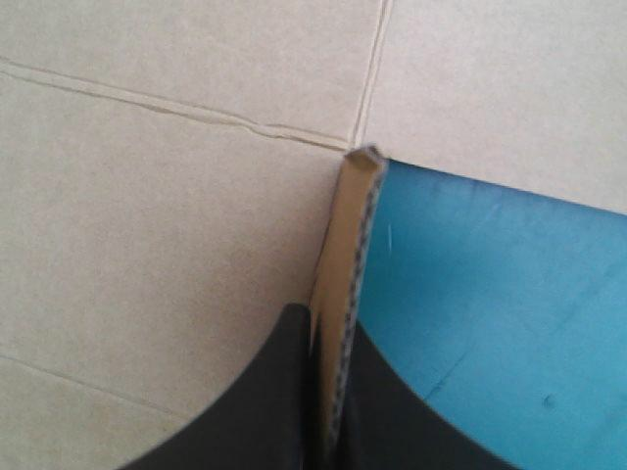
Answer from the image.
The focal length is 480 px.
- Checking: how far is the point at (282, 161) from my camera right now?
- 16 centimetres
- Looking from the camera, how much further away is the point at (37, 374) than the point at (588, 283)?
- 3 centimetres
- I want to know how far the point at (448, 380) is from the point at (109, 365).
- 12 centimetres
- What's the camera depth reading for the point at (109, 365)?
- 18 centimetres
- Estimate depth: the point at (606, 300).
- 16 centimetres
